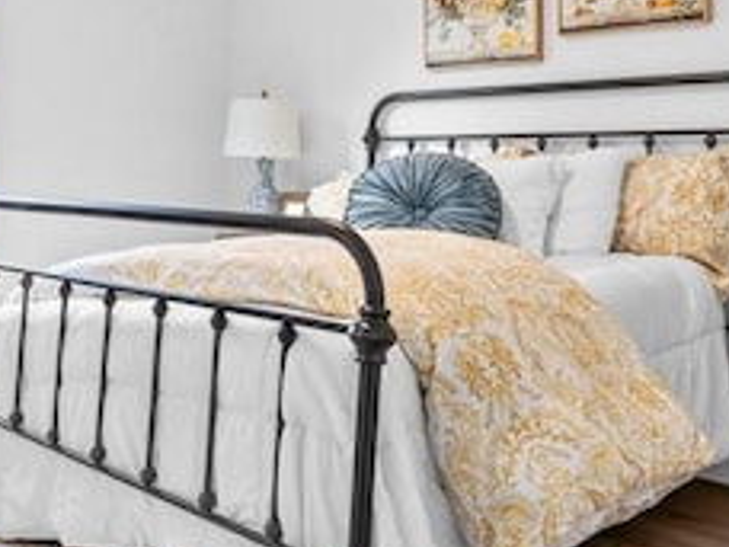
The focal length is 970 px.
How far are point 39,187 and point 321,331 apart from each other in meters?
2.49

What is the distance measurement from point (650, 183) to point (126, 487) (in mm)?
1946

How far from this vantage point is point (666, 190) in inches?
128

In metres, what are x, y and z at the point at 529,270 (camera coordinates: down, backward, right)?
(-0.02, -2.38, 0.36)

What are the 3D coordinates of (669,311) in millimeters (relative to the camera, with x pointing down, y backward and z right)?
(91, -2930, 804)

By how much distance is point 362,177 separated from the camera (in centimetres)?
341

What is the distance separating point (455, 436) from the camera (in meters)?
1.92

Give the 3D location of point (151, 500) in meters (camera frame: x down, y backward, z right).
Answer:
(0.50, -2.14, -0.47)

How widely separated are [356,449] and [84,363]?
2.89 ft

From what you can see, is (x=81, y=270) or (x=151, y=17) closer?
(x=81, y=270)

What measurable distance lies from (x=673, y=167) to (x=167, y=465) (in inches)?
76.5

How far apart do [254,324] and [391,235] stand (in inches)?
32.2

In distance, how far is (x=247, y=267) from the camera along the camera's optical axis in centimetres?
209

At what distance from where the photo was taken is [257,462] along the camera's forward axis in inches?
76.7

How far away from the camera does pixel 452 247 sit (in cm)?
243

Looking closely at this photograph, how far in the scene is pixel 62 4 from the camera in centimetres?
395

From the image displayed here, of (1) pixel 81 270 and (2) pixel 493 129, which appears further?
(2) pixel 493 129

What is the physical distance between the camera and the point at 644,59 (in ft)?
11.6

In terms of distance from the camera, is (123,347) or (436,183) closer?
(123,347)

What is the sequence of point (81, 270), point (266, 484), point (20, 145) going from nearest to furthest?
point (266, 484)
point (81, 270)
point (20, 145)

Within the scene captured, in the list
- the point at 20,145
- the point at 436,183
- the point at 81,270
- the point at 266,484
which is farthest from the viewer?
the point at 20,145

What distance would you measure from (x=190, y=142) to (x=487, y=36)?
1530 millimetres

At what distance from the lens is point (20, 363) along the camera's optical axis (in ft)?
7.96
